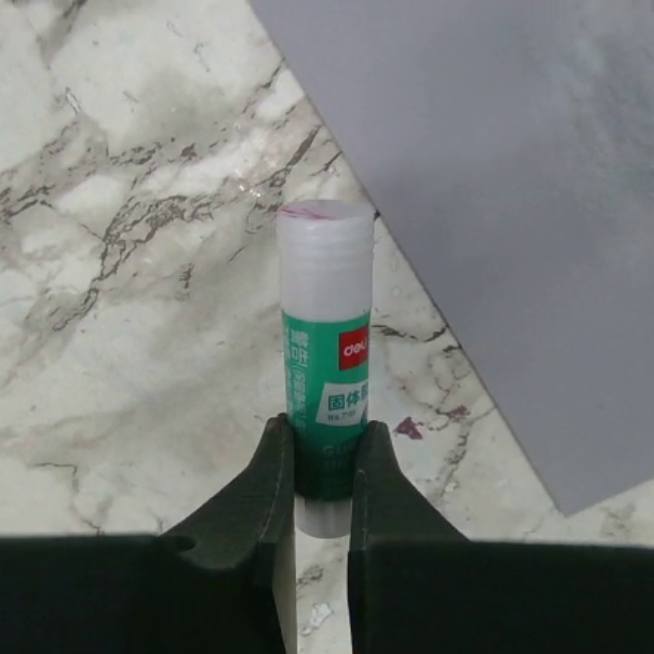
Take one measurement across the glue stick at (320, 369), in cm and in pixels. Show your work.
Actual size ~ 1.8 cm
Edges: (286, 369), (367, 369)
Apparent size = 367 - 286 = 81 px
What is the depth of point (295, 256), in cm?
11.2
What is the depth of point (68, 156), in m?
0.17
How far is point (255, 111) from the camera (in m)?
0.16
